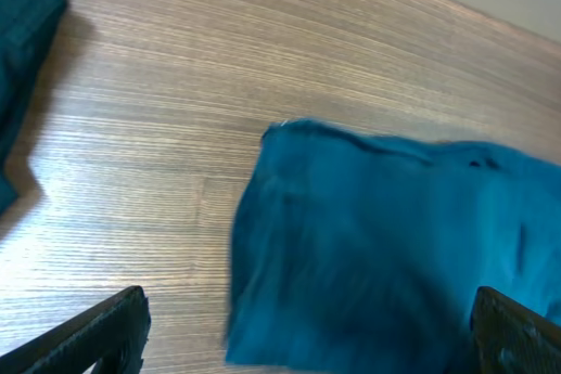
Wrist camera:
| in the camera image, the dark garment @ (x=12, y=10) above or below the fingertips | above |
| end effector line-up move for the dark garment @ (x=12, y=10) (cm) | 20.7 left / 7.1 up |
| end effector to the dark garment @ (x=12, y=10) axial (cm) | 19.6 |
